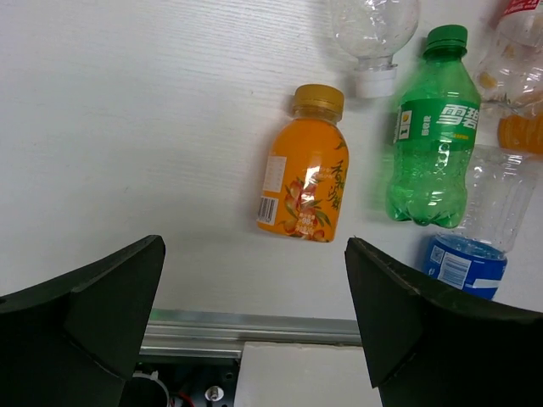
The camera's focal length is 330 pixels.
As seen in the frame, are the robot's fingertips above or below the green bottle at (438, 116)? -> below
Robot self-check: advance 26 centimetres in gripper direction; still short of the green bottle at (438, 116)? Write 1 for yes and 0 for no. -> 0
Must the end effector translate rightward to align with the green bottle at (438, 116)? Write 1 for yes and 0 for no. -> 1
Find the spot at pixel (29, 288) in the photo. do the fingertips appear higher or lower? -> higher
